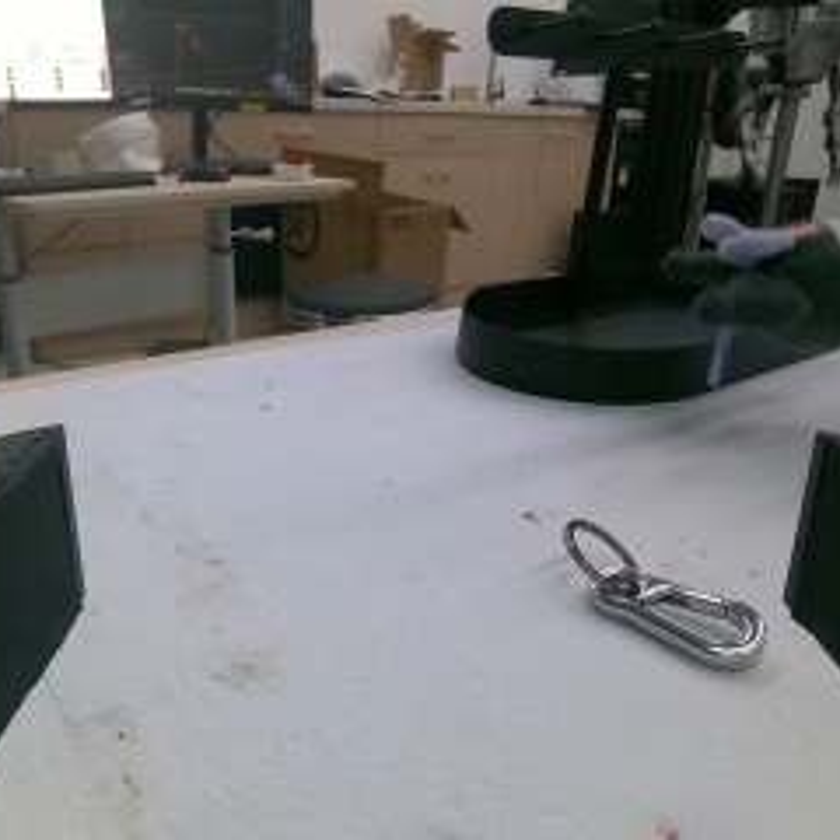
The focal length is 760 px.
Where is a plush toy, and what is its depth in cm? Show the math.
Position in the image: (813, 285)
Opposite edges: (811, 349), (824, 223)
Size in pixels = sqrt((824 - 811)**2 + (349 - 223)**2) = 127 px
Real size ~ 5.3 cm
Depth = focal length * real size / size in pixels = 760 * 5.3 / 127 = 31.7 cm
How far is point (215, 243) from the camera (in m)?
2.07
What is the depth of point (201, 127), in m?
1.98
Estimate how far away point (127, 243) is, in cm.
216.1
